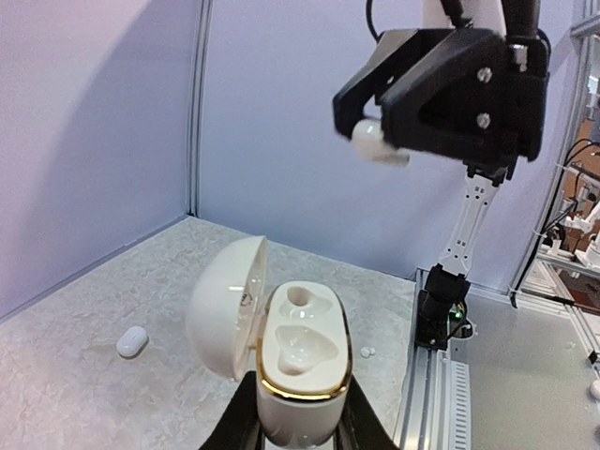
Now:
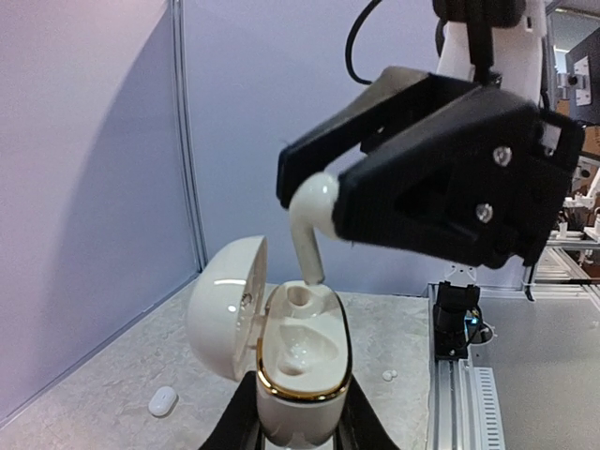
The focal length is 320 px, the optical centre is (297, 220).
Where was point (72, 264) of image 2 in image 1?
[60, 185]
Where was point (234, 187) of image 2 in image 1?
[240, 133]
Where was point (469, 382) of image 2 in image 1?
[444, 375]
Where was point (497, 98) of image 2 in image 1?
moved
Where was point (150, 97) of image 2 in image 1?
[171, 26]
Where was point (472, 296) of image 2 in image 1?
[460, 288]
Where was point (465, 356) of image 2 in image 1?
[444, 348]
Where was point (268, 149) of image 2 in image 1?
[283, 101]
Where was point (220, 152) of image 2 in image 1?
[233, 95]
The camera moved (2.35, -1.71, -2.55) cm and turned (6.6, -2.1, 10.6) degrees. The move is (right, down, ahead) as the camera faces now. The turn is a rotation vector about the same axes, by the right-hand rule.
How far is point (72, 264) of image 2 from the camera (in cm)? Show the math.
In image 1: (60, 185)
Lens distortion: too large to triangulate
Depth ≈ 59.5 cm
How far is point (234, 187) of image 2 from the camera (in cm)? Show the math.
In image 1: (240, 133)
Lens distortion: small
Corrected for the turn = (240, 133) rotated by (-6.6, 2.1, -10.6) degrees = (242, 182)
Parallax in x = 242 − 234 = 8 px, too small to triangulate
Depth ≈ 95.1 cm
